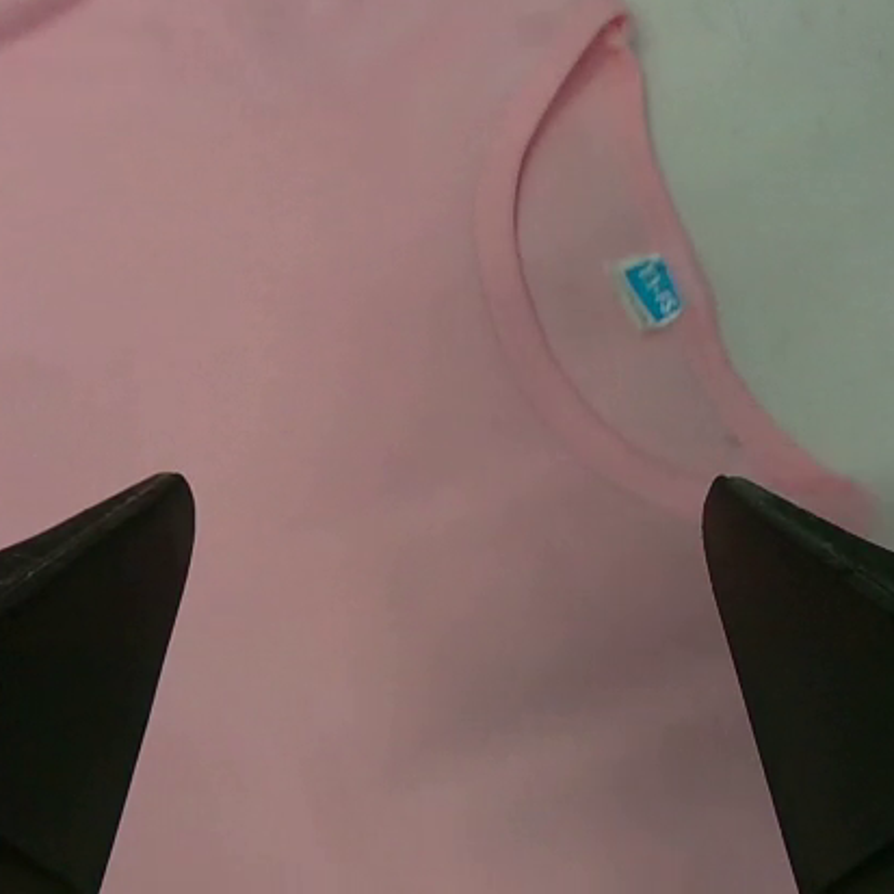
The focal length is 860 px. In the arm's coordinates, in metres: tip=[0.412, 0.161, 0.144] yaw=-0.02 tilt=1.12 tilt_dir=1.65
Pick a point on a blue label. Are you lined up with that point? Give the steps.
Blue label: pixel (648, 291)
Going straight down, the gripper lands at: (524, 529)
Error right in the picture ≈ 0.044 m
Error up in the picture ≈ 0.080 m
Picture right, in the arm's axes = (cos(yaw), sin(yaw)) = (cos(-0.02), sin(-0.02)) = (1.000, -0.020)
Picture up, in the arm's axes = (-sin(yaw), cos(yaw)) = (0.020, 1.000)
Move = error right * picture right + error up * picture up = 0.044 * (1.000, -0.020) + 0.080 * (0.020, 1.000) = (0.046, 0.079) m
Goal = tip + move = (0.412, 0.161) + (0.046, 0.079) = (0.458, 0.240) m
Length of the move = sqrt(0.046^2 + 0.079^2) = 0.091 m
Lined up (within 0.02 m)? 0.091 >= 0.02, so no
